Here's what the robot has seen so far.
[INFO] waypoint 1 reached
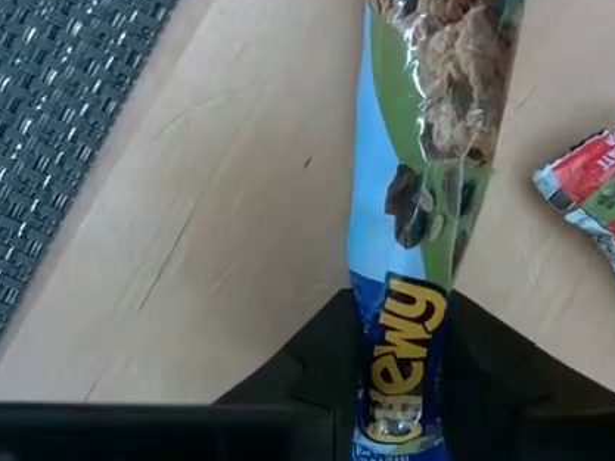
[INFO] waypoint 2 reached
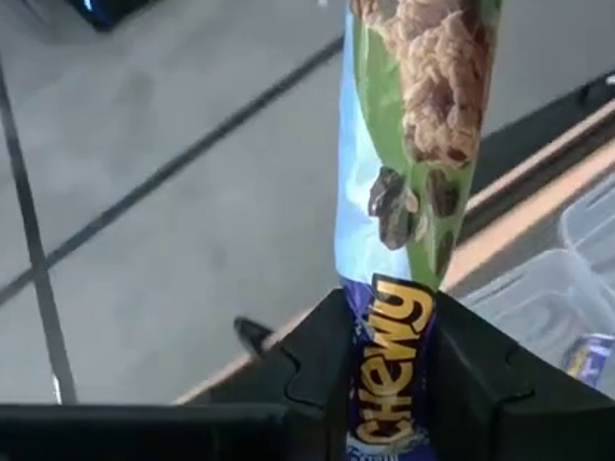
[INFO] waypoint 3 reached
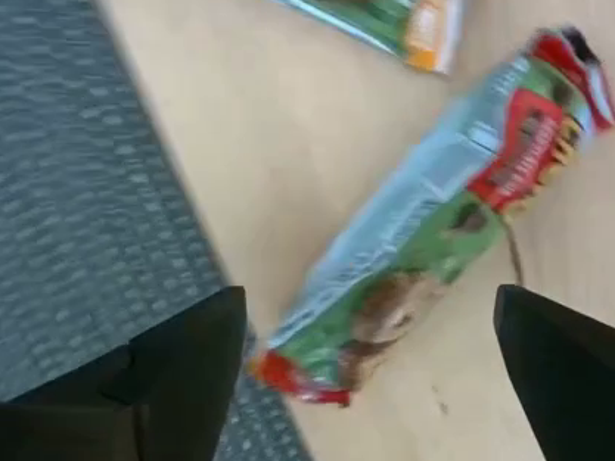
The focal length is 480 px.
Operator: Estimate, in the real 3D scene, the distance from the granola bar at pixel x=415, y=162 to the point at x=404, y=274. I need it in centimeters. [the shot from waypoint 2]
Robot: Roughly 2.0 cm.
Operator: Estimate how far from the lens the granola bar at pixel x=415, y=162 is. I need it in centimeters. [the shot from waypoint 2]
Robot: Close to 8.4 cm.
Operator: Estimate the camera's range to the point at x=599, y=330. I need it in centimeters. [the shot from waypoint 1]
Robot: Somewhere near 11.6 cm.
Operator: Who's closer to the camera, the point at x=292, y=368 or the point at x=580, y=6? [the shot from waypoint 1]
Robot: The point at x=292, y=368.
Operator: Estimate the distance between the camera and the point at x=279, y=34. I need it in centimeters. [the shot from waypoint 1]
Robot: Roughly 9.4 cm from the viewpoint.
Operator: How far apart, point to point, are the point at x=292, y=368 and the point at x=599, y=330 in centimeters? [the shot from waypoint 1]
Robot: Estimated: 9.0 cm.
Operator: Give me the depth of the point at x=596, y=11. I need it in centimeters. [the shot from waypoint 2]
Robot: Around 155.6 cm.
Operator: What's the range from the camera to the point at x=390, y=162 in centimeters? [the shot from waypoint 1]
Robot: It's roughly 8.2 cm from the lens.
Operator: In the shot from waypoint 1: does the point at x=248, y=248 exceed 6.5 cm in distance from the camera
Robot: yes
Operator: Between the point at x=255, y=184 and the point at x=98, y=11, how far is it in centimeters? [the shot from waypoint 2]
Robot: Approximately 156.6 cm.
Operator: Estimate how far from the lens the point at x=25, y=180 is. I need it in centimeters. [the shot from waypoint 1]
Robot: Approximately 8.9 cm.
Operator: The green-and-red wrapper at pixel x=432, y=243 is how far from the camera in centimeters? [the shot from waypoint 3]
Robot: Its depth is about 12.8 cm.
